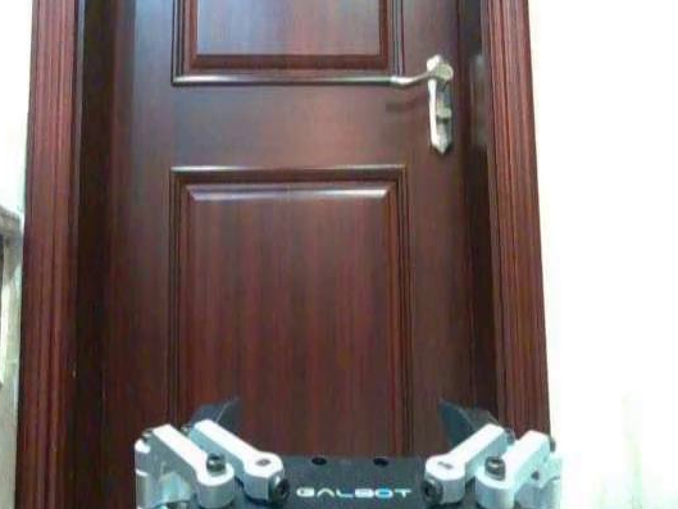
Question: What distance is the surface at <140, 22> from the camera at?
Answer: 79.0 centimeters

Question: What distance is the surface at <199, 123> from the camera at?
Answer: 78.1 centimeters

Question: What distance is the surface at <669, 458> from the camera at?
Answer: 69.4 centimeters

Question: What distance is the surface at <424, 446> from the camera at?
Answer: 76.5 centimeters

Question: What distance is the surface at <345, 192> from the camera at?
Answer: 80.1 centimeters

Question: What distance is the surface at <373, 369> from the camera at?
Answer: 78.0 centimeters

